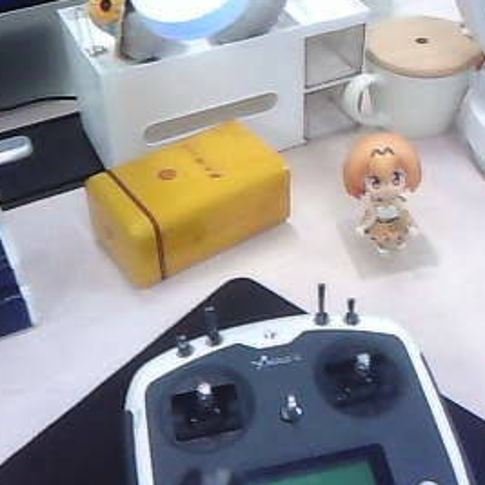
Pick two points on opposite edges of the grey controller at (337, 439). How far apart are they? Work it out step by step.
True span ≈ 17.3 cm
Edge pixels: (128, 456), (452, 430)
Span in pixels = sqrt((452 - 128)^2 + (456 - 430)^2) = 325 px
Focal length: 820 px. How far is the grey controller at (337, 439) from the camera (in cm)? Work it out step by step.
Distance from the camera = focal length * true span / span in pixels = 820 * 17.3 / 325 = 43.6 cm
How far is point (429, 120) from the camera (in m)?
0.736
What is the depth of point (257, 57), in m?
0.668
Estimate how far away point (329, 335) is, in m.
0.485
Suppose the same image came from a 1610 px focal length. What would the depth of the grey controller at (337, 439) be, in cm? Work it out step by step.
Distance from the camera = focal length * true span / span in pixels = 1610 * 17.3 / 325 = 85.7 cm
